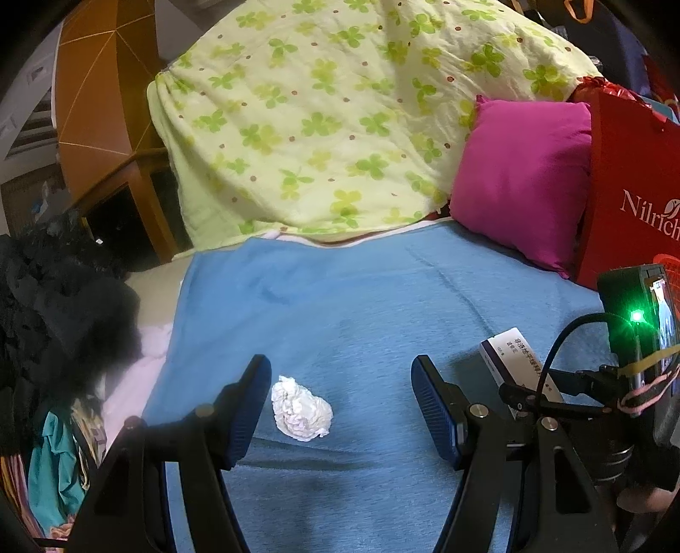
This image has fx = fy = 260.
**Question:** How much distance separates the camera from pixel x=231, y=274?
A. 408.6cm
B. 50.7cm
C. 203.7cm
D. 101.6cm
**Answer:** B.

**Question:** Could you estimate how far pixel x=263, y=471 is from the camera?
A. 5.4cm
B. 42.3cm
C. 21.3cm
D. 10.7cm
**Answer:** C.

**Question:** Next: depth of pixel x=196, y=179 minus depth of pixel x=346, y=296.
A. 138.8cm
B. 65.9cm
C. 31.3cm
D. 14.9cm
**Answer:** C.

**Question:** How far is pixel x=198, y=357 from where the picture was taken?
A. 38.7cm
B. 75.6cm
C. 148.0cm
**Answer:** A.

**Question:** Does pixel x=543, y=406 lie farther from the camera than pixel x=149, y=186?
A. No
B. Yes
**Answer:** A.

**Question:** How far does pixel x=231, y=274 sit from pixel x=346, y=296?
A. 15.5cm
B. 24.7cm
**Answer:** B.

